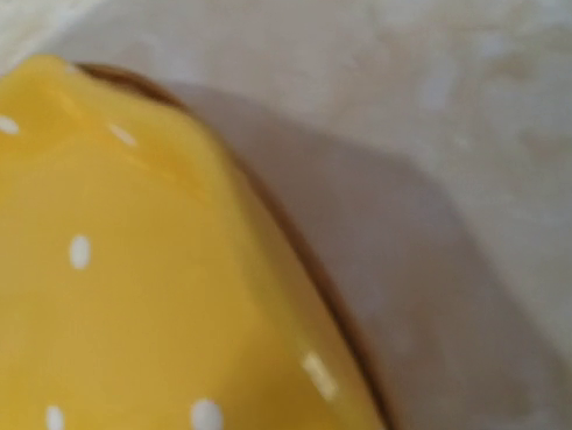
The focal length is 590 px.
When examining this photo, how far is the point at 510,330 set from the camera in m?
0.115

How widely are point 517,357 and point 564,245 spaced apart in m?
0.024

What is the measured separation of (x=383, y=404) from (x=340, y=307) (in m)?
0.024

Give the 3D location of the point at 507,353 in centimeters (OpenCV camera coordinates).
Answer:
(4.5, 2.8, 11.5)

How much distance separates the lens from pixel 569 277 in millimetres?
111

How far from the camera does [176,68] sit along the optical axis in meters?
0.158

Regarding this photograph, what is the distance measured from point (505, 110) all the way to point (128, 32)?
0.355 ft

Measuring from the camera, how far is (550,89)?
0.115m

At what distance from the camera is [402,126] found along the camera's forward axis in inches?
5.05

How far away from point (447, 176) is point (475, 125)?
0.012 m

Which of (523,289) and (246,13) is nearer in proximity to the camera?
(523,289)

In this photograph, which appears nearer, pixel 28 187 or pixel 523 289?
pixel 523 289

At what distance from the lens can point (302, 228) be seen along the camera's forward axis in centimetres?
13.7

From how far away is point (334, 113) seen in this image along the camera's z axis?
136 millimetres

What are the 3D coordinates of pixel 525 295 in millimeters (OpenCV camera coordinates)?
(48, 16, 115)

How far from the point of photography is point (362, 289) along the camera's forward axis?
130mm

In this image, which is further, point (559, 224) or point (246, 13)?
point (246, 13)

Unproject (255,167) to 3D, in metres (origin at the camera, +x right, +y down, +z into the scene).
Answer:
(-0.007, -0.012, 0.144)

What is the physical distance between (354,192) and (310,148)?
0.015m

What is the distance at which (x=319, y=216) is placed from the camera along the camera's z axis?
0.136 meters
